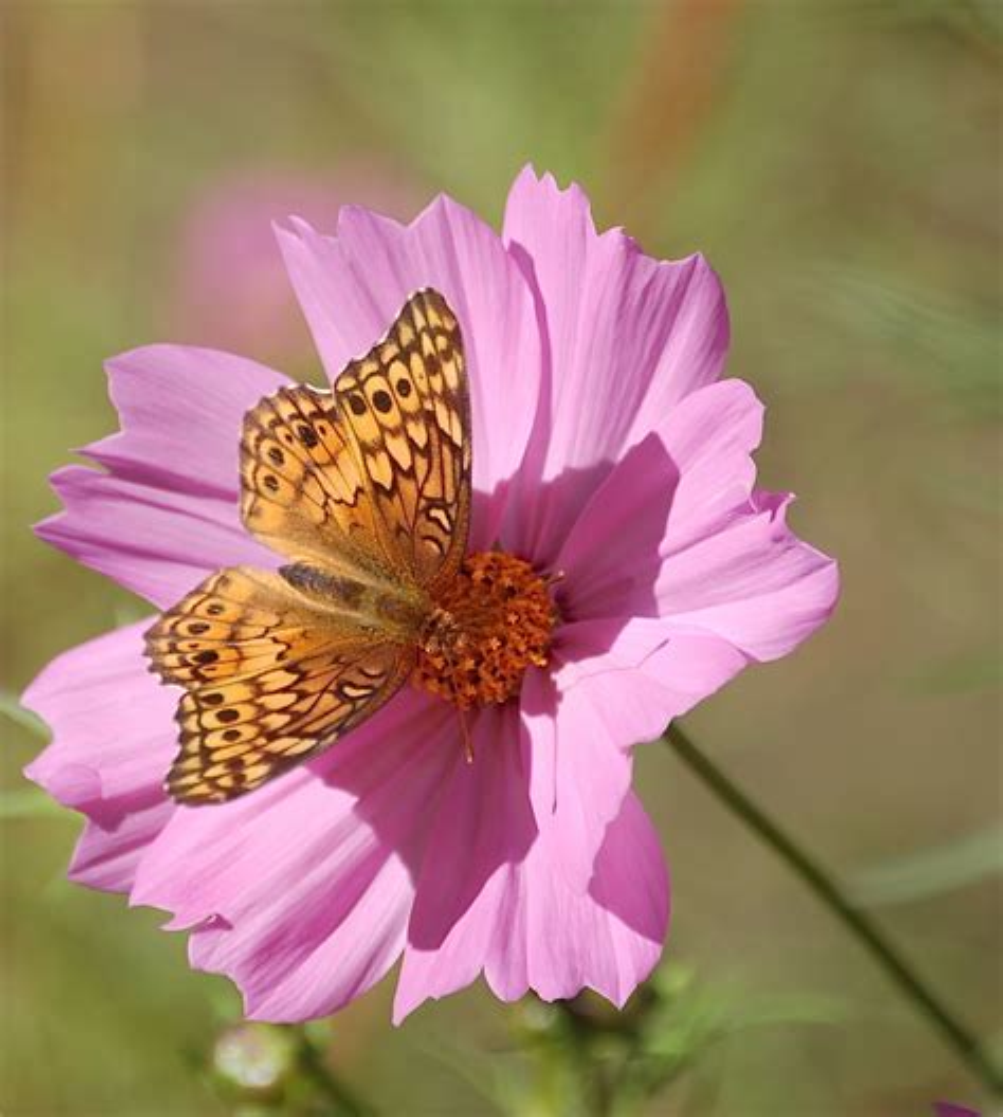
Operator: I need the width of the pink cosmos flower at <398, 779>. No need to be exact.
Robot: The pink cosmos flower at <398, 779> has a width of 0.08 meters.
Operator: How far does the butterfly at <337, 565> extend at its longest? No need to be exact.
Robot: The longest visible dimension of the butterfly at <337, 565> is 0.05 meters.
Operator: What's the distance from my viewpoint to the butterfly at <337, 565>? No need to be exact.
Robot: The camera sees the butterfly at <337, 565> at a depth of 0.24 meters.
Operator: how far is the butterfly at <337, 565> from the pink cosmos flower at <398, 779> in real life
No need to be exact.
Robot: The distance of the pink cosmos flower at <398, 779> from the butterfly at <337, 565> is about 0.02 meters.
